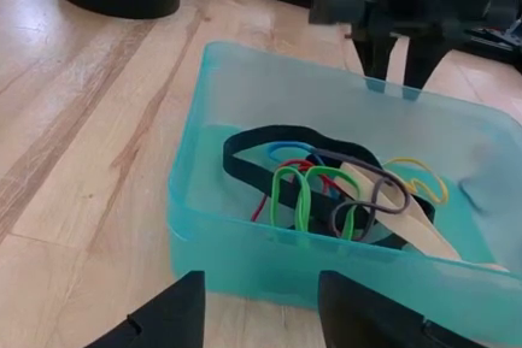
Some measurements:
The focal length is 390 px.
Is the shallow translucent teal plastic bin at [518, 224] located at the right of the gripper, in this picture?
yes
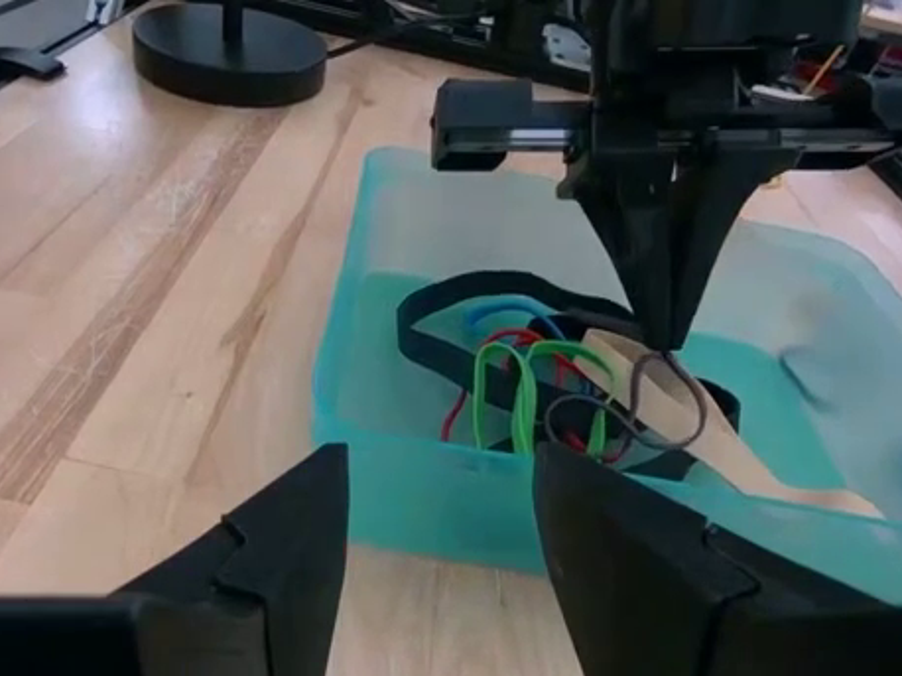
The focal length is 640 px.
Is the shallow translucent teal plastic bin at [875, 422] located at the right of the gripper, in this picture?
yes
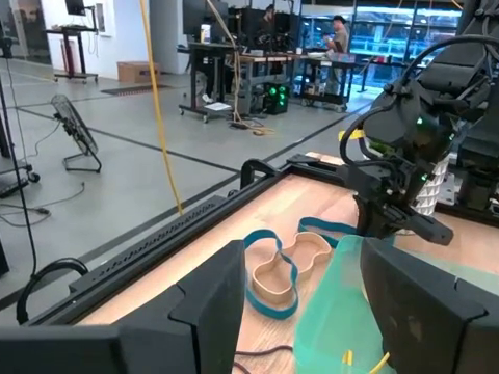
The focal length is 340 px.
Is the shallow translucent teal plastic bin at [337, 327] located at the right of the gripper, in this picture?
yes
